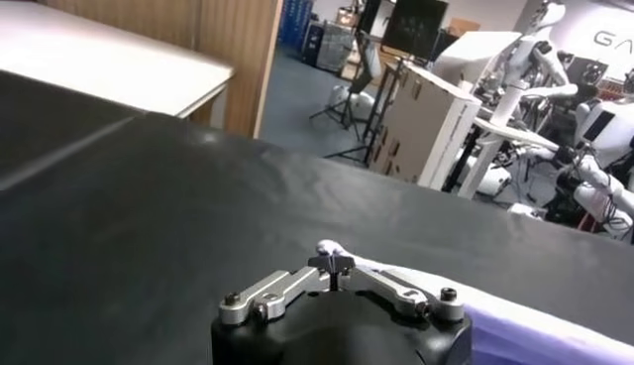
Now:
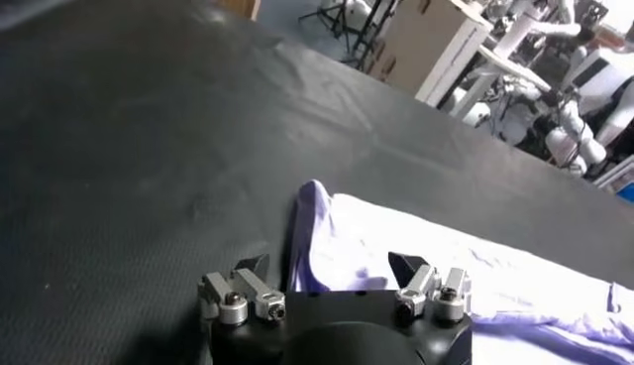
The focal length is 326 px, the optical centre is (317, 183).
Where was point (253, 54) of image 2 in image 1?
[240, 166]
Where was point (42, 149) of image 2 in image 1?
[23, 286]
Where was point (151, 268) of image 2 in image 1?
out of view
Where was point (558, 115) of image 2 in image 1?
[577, 171]
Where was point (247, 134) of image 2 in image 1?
[225, 244]
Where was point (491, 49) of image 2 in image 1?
[488, 119]
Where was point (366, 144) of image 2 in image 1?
[349, 236]
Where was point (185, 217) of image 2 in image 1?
[149, 339]
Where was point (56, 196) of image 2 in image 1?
[25, 333]
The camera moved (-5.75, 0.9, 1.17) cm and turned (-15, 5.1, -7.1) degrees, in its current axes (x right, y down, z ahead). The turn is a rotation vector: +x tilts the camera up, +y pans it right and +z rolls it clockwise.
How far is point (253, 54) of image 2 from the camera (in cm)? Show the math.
Same point in image 1: (240, 166)
Lens distortion: small
Without the rotation = (240, 166) rotated by (15, -5.1, 7.1) degrees = (212, 63)
Parallax in x = 212 - 253 = -41 px
Pixels from centre = 212 - 317 = -105 px
Depth = (focal length * move right - pixels from centre * move ahead) / parallax = (326 * (-5.75) - (-105) * 1.17) / (-41) = (-1874.5 - (-122.85)) / (-41) = -1751.65 / (-41) = 42.7 cm
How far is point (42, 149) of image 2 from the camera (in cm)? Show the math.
Same point in image 1: (23, 286)
Lens distortion: small
Without the rotation = (23, 286) rotated by (15, -5.1, 7.1) degrees = (-29, 162)
Parallax in x = -29 - 42 = -71 px
Pixels from centre = -29 - 317 = -346 px
Depth = (focal length * move right - pixels from centre * move ahead) / parallax = (326 * (-5.75) - (-346) * 1.17) / (-71) = (-1874.5 - (-404.82)) / (-71) = -1469.68 / (-71) = 20.7 cm
